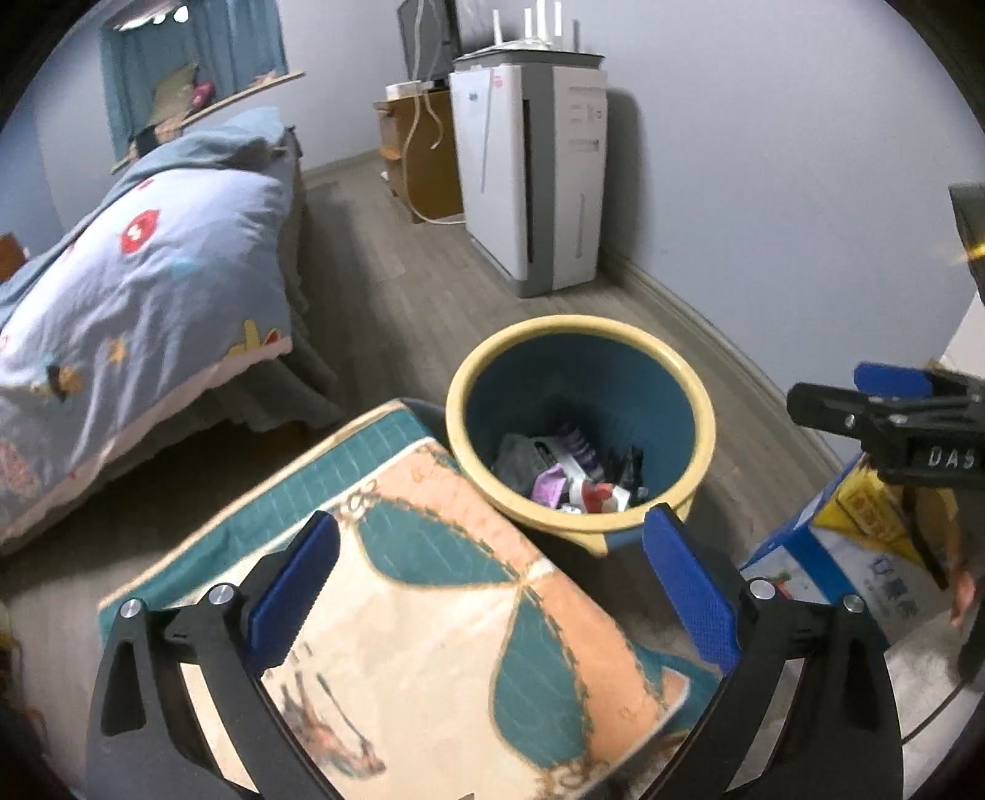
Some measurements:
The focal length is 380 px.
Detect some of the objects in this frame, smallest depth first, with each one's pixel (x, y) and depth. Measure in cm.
patterned tablecloth: [441, 656], 24.0 cm
blue yellow trash bin: [618, 382], 45.6 cm
white air purifier: [530, 125], 59.0 cm
white router: [410, 88], 90.3 cm
wooden cabinet: [427, 178], 115.3 cm

